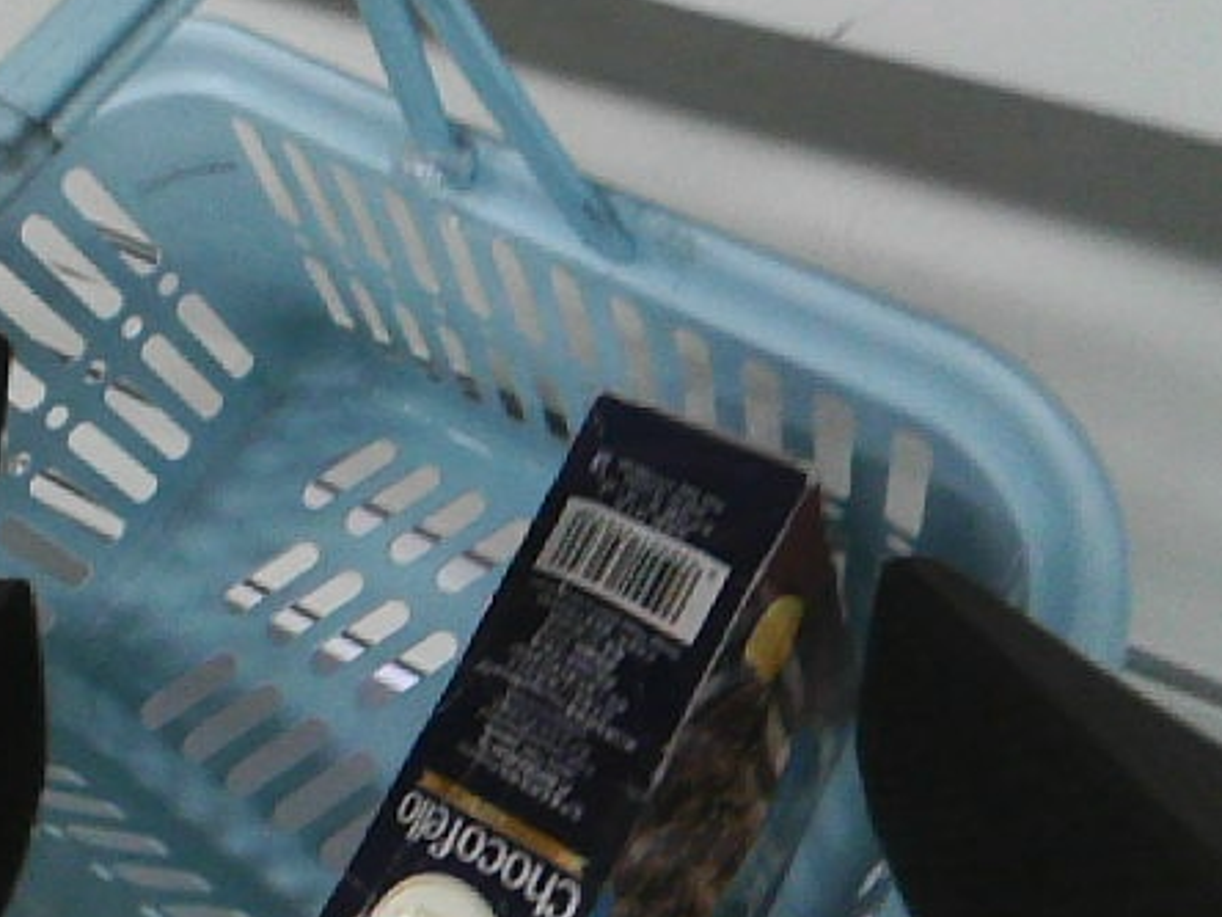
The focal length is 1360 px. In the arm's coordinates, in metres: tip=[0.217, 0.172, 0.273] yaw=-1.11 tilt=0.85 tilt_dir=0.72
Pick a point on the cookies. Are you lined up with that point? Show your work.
Cookies: at (628, 681)
Spot straight below the gripper: (631, 813)
Error right in the picture ~ 0.001 m
Error up in the picture ~ 0.021 m
Picture right, in the arm's axes = (cos(yaw), sin(yaw)) = (cos(-1.11), sin(-1.11)) = (0.445, -0.896)
Picture up, in the arm's axes = (-sin(yaw), cos(yaw)) = (0.896, 0.445)
Move = error right * picture right + error up * picture up = 0.001 * (0.445, -0.896) + 0.021 * (0.896, 0.445) = (0.019, 0.008) m
Goal = tip + move = (0.217, 0.172) + (0.019, 0.008) = (0.236, 0.180) m
Length of the move = sqrt(0.019**2 + 0.008**2) = 0.021 m
Lined up (within 0.02 m)? 0.021 >= 0.02, so no
